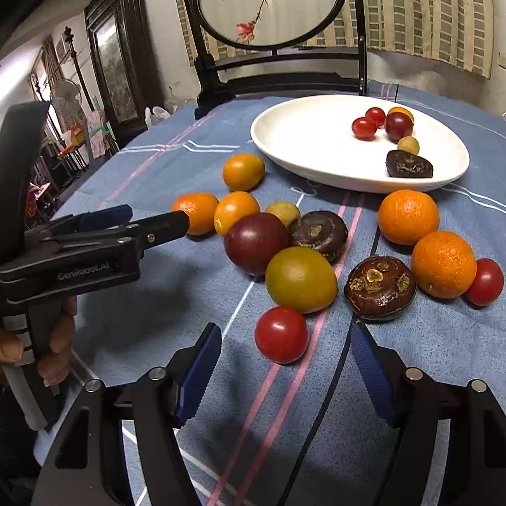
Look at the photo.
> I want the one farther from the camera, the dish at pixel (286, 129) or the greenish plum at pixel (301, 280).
That's the dish.
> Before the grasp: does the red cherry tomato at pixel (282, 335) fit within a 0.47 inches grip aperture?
no
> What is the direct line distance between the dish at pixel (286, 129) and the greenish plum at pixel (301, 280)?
Best guess: 9.6 inches.
